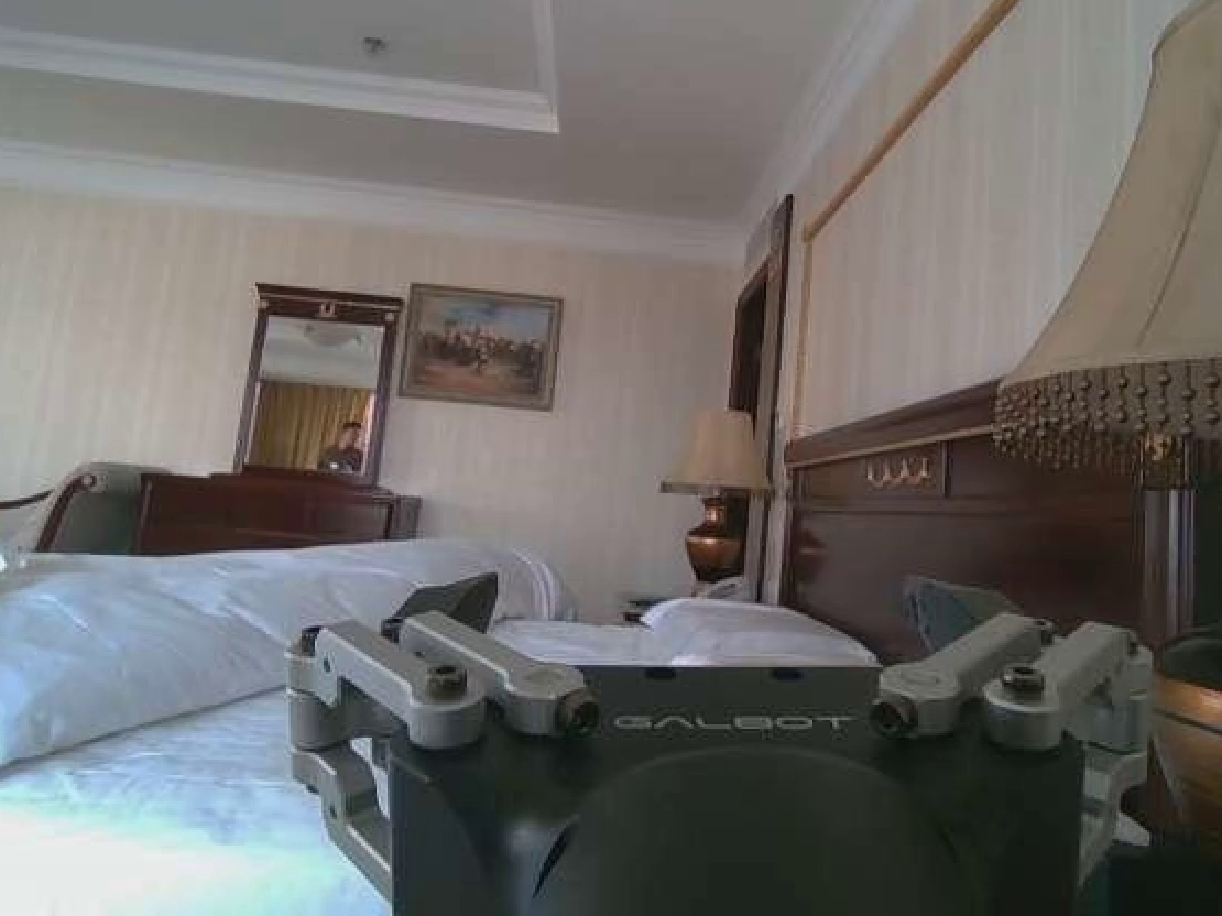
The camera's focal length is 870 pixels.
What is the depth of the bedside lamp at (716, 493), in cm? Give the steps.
Real size ≈ 54.5 cm
Edge pixels: (696, 421), (737, 563)
Size in pixels = √((737 - 696)² + (563 - 421)²) = 148 px
Depth = focal length · real size / size in pixels = 870 · 54.5 / 148 = 320.4 cm
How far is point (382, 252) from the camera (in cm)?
454.1
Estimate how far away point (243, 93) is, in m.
3.571
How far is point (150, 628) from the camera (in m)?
1.207
